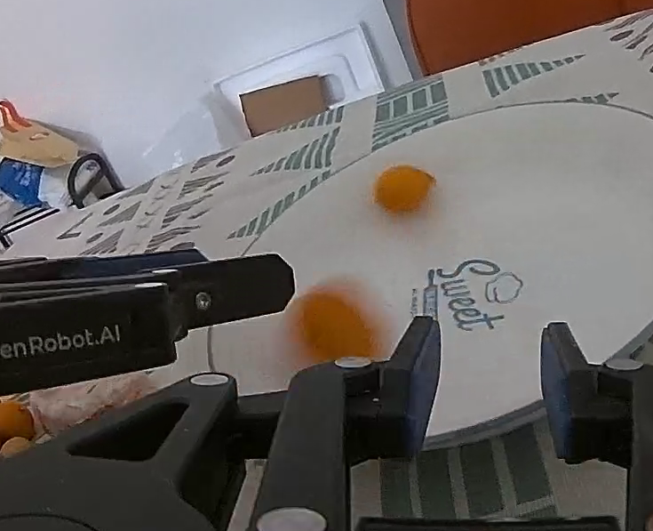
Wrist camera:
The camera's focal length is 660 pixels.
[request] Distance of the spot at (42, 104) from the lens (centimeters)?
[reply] 195.5 cm
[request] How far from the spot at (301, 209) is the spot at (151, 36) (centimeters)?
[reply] 164.7 cm
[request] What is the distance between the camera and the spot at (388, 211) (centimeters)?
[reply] 32.5 cm
